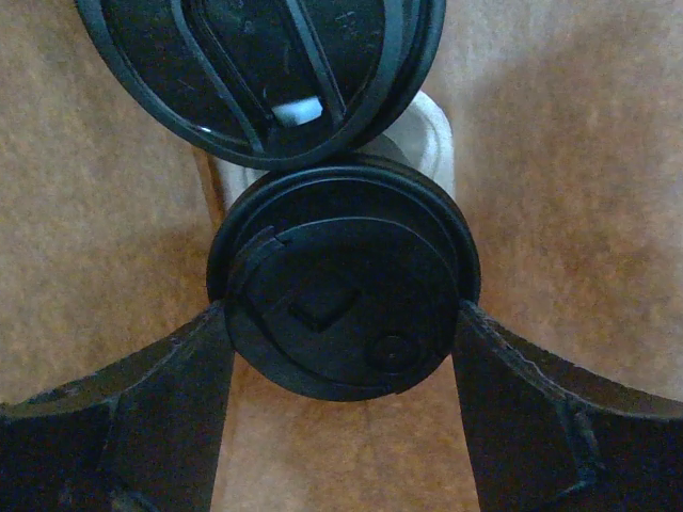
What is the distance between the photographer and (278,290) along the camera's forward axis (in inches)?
4.89

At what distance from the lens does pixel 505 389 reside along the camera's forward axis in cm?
7.6

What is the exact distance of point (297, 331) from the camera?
0.125 metres

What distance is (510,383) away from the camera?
0.080 m
